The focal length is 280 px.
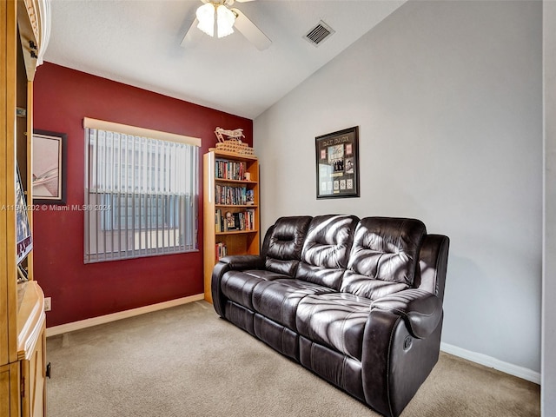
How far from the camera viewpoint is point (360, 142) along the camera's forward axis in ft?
9.30

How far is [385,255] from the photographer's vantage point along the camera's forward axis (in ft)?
6.97

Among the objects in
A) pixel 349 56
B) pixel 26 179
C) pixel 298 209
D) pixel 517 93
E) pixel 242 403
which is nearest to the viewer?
pixel 26 179

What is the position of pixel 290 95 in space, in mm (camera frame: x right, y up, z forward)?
(162, 1457, 3572)

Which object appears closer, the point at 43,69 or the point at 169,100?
the point at 43,69

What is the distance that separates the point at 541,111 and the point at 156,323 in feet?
11.7

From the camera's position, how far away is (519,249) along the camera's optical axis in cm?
190

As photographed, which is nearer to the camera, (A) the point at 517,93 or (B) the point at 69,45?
(A) the point at 517,93

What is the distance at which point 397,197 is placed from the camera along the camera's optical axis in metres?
2.55

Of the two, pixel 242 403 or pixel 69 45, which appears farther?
pixel 69 45

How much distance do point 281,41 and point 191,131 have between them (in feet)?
5.05

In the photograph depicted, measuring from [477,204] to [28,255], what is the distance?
9.12ft

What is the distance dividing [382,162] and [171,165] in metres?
2.36

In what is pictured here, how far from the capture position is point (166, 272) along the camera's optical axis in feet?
10.8

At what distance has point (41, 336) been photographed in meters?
1.11

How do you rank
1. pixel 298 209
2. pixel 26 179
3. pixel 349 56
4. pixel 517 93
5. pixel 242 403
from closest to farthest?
pixel 26 179 → pixel 242 403 → pixel 517 93 → pixel 349 56 → pixel 298 209

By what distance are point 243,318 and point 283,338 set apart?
0.56 metres

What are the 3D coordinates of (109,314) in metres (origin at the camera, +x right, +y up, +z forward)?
(-1.74, -1.08, 2.86)

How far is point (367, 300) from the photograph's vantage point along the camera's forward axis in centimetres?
201

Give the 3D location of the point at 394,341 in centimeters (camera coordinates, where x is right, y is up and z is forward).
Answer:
(59, -67, 140)

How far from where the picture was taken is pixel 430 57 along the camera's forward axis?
7.72 ft

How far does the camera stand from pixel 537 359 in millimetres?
1817

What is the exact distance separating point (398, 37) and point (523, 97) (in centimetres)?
119
